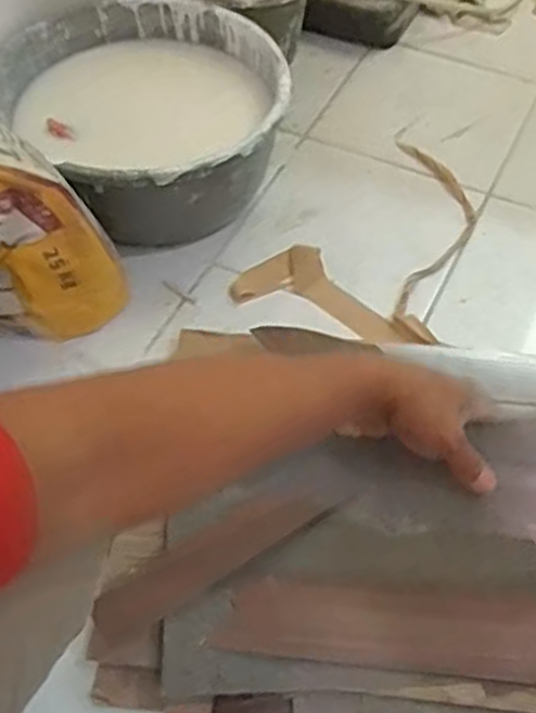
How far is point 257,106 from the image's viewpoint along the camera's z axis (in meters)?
1.081

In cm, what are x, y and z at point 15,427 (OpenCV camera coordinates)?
(-11.4, 3.5, 35.9)

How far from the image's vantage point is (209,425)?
0.415 metres

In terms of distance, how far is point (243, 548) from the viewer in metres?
0.728

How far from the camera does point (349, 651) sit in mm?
672

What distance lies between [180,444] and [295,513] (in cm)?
35.5

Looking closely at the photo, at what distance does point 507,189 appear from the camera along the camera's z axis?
1.148 meters

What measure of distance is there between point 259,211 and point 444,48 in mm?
529

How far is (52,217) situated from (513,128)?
748 mm

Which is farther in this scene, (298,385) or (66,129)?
(66,129)

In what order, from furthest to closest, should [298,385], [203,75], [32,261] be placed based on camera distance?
[203,75]
[32,261]
[298,385]

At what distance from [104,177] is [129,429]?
0.635 metres

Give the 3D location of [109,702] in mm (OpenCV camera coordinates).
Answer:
(-154, 336, 706)

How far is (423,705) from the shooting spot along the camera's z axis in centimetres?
65.2

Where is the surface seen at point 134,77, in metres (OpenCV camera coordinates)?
(-0.180, -0.382, 1.155)

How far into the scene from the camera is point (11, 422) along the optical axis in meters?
0.359

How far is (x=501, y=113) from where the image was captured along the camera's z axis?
4.132 ft

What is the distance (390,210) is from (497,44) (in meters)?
0.494

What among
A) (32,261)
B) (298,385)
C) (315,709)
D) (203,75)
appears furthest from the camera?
(203,75)

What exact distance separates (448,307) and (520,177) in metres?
0.300

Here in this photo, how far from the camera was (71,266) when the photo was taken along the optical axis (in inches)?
36.89

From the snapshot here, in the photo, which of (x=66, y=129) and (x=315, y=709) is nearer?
(x=315, y=709)
